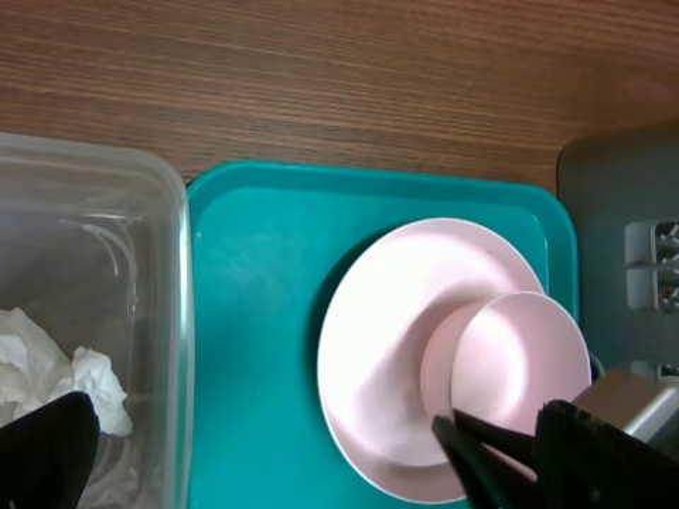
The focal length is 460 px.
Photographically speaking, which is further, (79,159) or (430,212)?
(430,212)

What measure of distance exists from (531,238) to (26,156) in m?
0.336

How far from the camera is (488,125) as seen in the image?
0.362 m

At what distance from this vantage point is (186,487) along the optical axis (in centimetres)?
17.9

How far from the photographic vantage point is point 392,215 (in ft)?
1.058

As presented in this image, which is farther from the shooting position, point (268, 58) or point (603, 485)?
point (268, 58)

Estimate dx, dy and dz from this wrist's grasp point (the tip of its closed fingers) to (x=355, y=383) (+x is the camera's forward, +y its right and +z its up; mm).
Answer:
(208, 16, -51)

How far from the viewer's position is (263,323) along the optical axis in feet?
0.938

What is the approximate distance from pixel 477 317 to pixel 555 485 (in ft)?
0.826

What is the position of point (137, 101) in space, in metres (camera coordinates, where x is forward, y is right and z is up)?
(0.267, -0.120, 0.091)

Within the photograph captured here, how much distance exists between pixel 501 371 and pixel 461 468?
109mm

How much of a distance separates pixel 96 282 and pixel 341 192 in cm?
15.9

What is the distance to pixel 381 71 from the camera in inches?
12.95

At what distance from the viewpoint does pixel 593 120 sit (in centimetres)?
40.5

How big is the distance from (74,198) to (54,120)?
0.047m

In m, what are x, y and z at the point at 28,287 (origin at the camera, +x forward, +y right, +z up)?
(0.239, -0.168, -0.018)

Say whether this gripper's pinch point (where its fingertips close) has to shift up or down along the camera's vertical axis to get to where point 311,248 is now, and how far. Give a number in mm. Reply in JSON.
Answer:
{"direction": "up", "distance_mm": 38}

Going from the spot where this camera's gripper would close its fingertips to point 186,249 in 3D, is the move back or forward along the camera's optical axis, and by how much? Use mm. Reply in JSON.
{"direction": "forward", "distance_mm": 77}

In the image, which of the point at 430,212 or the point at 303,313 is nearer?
the point at 303,313

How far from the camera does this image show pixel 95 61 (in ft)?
0.851

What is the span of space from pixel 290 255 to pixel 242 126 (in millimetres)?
87

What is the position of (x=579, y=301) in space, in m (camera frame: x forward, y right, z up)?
(0.366, 0.187, -0.037)

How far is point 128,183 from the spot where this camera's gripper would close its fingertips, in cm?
13.4

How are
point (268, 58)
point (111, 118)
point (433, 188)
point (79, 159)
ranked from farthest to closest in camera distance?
point (433, 188) → point (268, 58) → point (111, 118) → point (79, 159)

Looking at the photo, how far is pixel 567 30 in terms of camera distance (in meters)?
0.399

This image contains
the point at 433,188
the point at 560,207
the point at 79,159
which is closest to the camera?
the point at 79,159

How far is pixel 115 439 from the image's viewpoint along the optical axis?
24.6 cm
